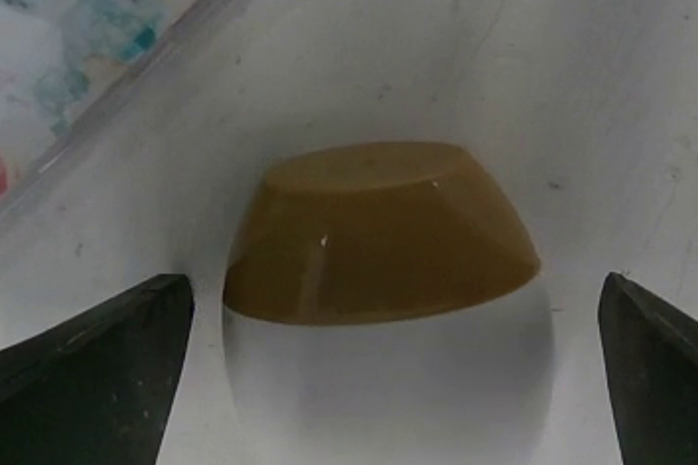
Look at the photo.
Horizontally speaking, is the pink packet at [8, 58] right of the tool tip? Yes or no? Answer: No
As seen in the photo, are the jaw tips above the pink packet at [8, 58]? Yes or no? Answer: No
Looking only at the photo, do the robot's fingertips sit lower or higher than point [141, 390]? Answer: Higher
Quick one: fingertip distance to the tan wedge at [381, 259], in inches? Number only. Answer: 1.1
